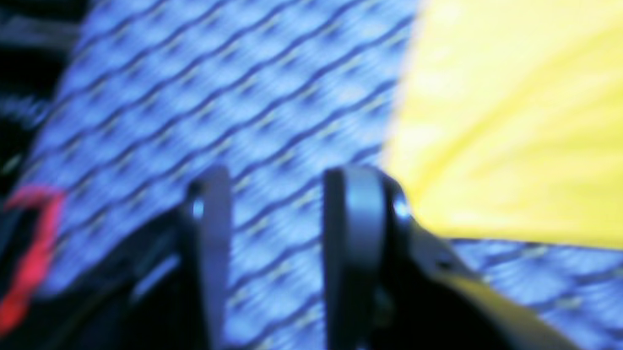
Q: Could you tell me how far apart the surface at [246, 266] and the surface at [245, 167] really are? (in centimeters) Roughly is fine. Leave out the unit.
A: 6
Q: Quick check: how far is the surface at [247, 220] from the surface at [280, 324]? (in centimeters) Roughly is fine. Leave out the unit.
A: 6
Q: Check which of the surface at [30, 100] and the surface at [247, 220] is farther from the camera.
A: surface at [30, 100]
